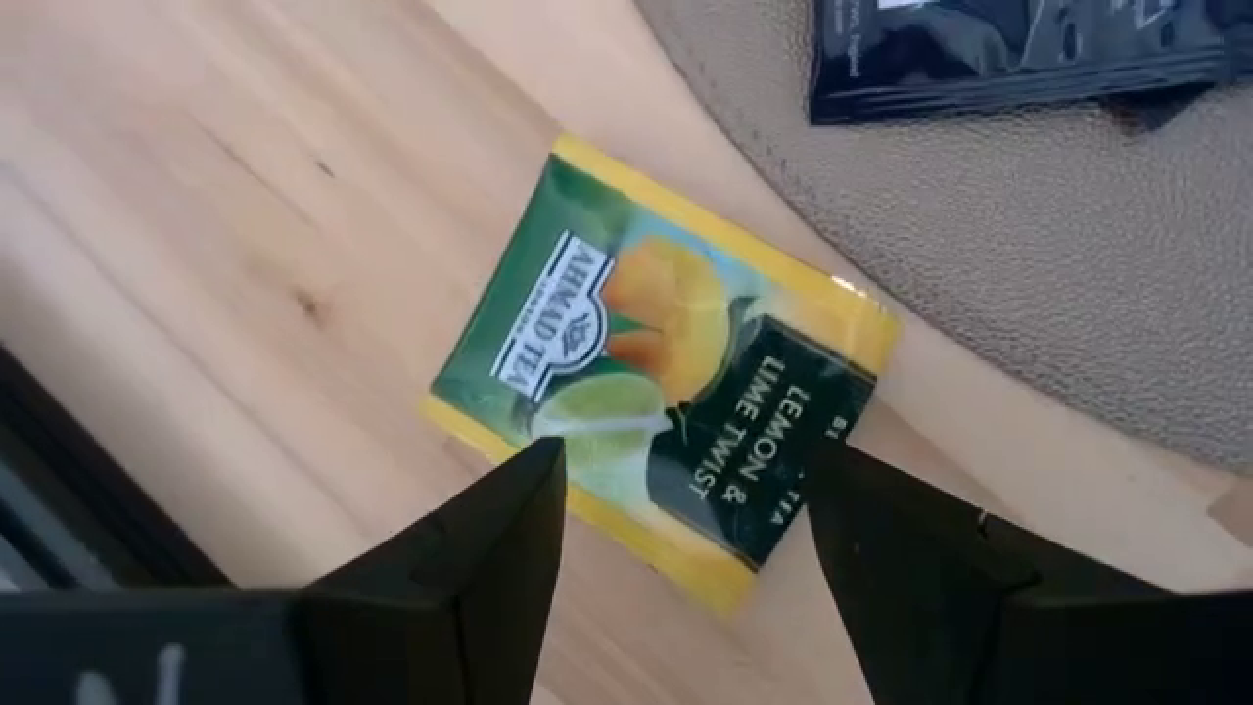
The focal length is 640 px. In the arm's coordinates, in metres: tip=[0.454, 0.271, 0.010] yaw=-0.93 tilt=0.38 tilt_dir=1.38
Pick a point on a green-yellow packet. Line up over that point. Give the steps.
Green-yellow packet: pixel (656, 367)
Spot straight below the gripper: (701, 453)
Gap right in the picture ~ -0.009 m
Gap up in the picture ~ 0.017 m
Picture right, in the arm's axes = (cos(yaw), sin(yaw)) = (cos(-0.93), sin(-0.93)) = (0.598, -0.802)
Picture up, in the arm's axes = (-sin(yaw), cos(yaw)) = (0.802, 0.598)
Move = gap right * picture right + gap up * picture up = -0.009 * (0.598, -0.802) + 0.017 * (0.802, 0.598) = (0.008, 0.017) m
Target = tip + move = (0.454, 0.271) + (0.008, 0.017) = (0.462, 0.288) m
Distance to move = sqrt(0.008**2 + 0.017**2) = 0.019 m
Already lined up (within 0.02 m)? 0.019 < 0.02, so yes
